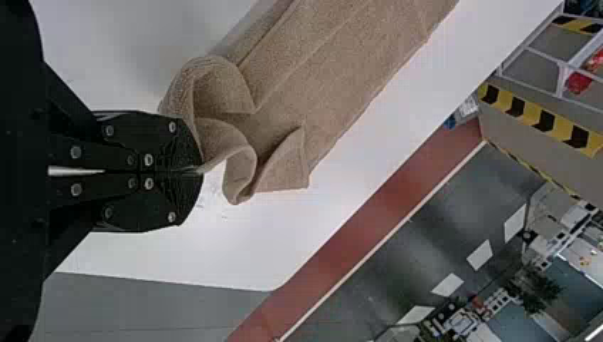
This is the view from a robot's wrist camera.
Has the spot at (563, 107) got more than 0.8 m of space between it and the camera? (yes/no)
Yes
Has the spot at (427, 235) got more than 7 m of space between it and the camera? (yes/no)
No
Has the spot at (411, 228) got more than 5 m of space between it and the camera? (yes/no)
No
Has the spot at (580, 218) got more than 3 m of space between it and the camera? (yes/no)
Yes
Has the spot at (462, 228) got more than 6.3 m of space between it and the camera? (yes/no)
No
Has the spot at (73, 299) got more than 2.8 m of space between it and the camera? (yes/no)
No
